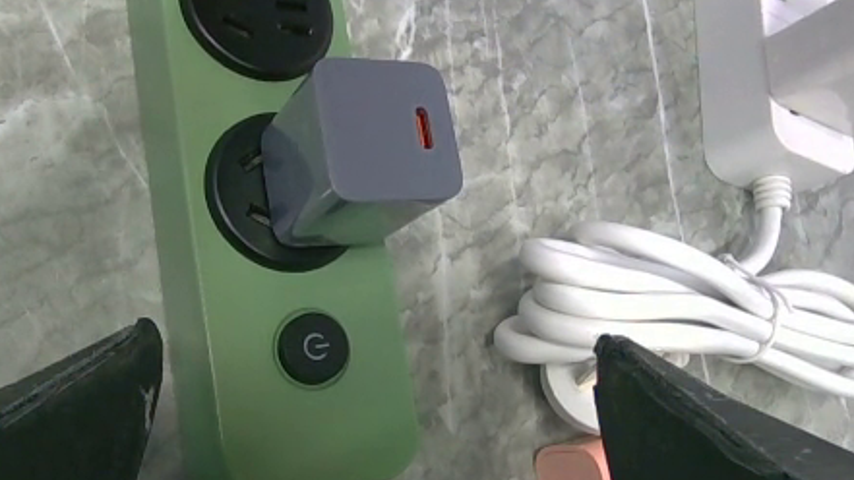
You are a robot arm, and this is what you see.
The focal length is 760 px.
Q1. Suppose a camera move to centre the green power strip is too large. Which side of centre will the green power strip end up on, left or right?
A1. right

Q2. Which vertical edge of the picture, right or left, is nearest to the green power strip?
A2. left

